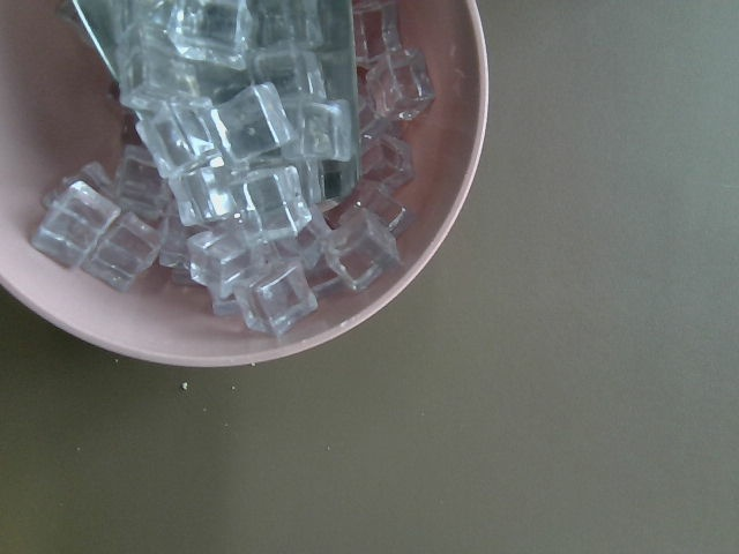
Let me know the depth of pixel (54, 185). 0.234m
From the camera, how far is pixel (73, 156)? 0.244m
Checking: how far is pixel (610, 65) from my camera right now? 0.302m
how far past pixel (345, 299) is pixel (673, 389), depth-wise 0.094m
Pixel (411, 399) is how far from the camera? 0.299m
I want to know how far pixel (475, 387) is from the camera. 0.302m
